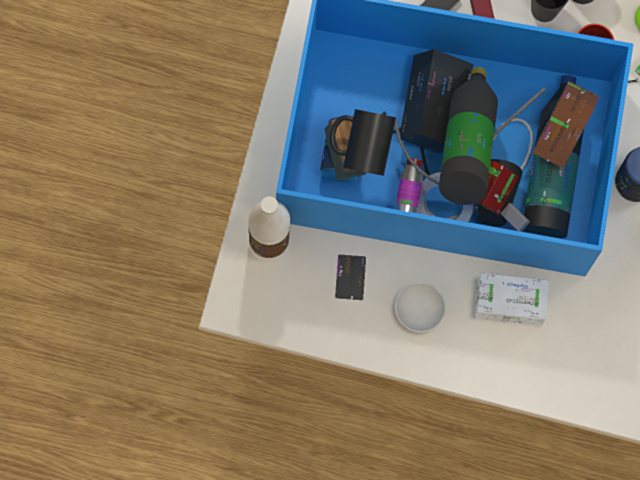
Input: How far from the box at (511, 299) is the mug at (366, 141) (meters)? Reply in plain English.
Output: A string stretched from the mug at (366, 141) to the box at (511, 299) would measure 0.41 meters.
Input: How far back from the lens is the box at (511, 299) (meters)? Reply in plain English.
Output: In camera coordinates, the box at (511, 299) has a depth of 4.19 meters.
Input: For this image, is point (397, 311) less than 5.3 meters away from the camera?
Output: yes
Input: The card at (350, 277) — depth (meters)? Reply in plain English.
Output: The card at (350, 277) lies at roughly 4.26 meters from the camera.
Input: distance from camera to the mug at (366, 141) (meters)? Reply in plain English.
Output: The image puts the mug at (366, 141) at a depth of 4.08 meters.
